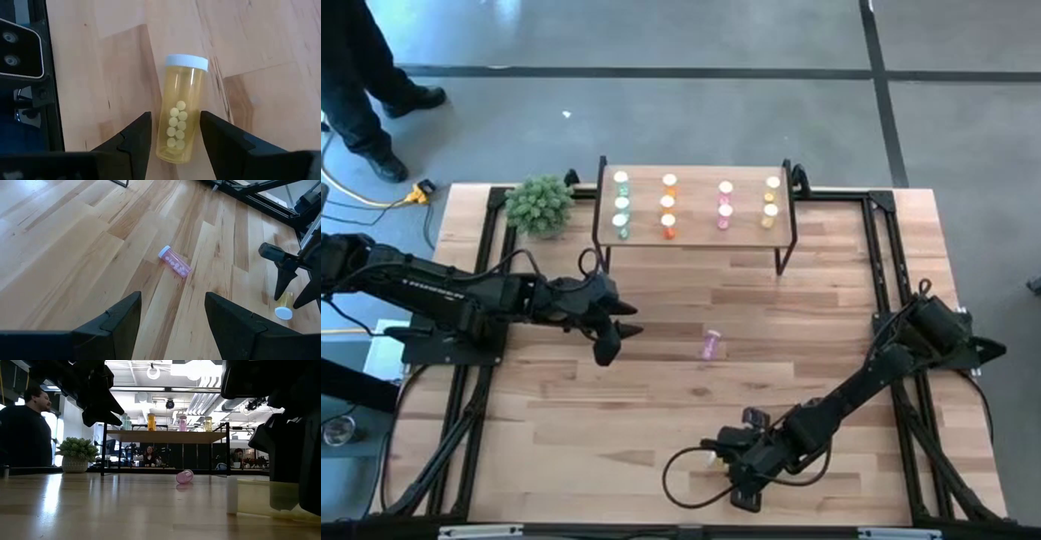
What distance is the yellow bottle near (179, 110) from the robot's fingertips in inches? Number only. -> 0.2
